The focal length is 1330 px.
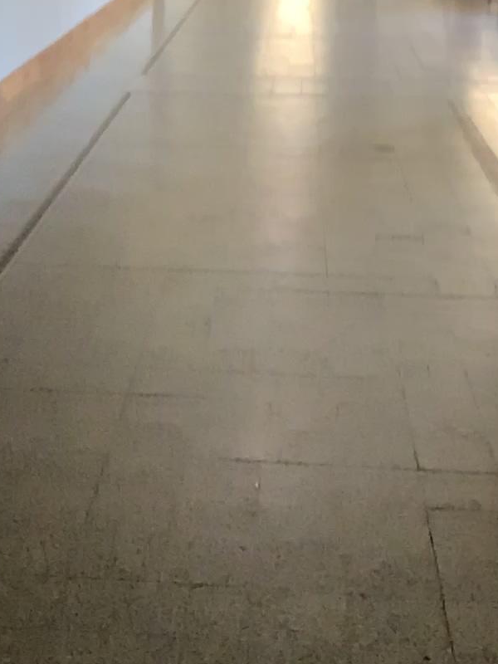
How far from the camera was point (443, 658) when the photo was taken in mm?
2731

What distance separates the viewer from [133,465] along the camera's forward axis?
3.50 metres

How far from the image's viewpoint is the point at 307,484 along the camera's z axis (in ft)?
11.3

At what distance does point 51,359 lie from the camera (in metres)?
4.17

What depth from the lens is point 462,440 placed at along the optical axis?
3.71 m

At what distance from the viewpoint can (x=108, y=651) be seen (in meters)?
2.71

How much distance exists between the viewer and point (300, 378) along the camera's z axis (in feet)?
13.4
